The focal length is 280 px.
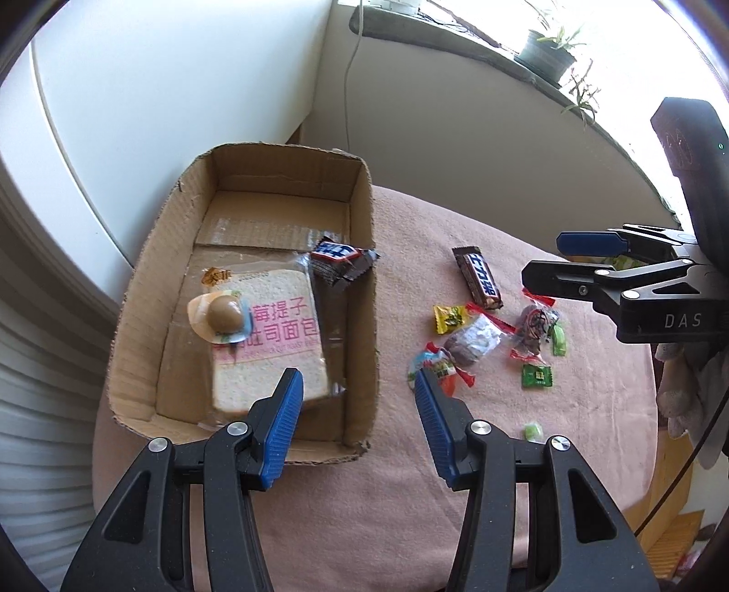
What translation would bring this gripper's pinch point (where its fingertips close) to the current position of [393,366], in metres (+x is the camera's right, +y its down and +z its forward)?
(0.029, 0.019, 0.098)

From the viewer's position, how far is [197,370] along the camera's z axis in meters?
0.18

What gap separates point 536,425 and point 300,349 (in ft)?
0.76

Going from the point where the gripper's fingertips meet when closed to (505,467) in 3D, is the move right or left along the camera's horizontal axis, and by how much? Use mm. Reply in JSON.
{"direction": "right", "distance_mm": 38}

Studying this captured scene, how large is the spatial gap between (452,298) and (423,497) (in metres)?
0.19

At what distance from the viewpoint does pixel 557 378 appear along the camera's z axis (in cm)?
26.0

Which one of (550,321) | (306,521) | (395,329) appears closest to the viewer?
(306,521)

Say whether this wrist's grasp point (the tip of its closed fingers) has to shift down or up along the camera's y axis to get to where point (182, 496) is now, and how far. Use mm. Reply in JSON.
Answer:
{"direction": "down", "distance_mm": 24}

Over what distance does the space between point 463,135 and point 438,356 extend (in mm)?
610

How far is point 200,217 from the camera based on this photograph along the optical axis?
9.30 inches

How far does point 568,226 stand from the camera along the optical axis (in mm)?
720

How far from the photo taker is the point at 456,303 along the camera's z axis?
0.885 ft

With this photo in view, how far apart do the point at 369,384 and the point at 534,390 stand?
20.4 cm

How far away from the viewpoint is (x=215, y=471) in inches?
2.20

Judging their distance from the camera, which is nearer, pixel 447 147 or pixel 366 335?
pixel 366 335

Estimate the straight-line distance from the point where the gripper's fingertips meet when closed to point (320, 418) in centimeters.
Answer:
8.5

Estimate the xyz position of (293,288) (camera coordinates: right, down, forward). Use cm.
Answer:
(-4.5, -0.9, 18.9)

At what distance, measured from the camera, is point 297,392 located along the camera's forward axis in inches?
4.25

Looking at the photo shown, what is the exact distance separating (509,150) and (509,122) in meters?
0.08

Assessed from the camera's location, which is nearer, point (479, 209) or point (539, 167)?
point (539, 167)

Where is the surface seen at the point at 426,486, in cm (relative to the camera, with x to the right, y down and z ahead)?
(5.4, 14.8, 18.5)

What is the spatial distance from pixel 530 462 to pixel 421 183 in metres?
0.79

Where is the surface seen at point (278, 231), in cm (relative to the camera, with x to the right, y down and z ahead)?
(-7.7, -6.8, 25.4)

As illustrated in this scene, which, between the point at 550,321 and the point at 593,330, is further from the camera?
the point at 593,330

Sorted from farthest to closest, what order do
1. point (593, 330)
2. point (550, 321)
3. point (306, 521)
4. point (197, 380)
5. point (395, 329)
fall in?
point (593, 330) > point (550, 321) > point (395, 329) > point (197, 380) > point (306, 521)

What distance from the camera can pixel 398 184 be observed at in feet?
2.47

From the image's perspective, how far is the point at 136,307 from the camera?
0.493ft
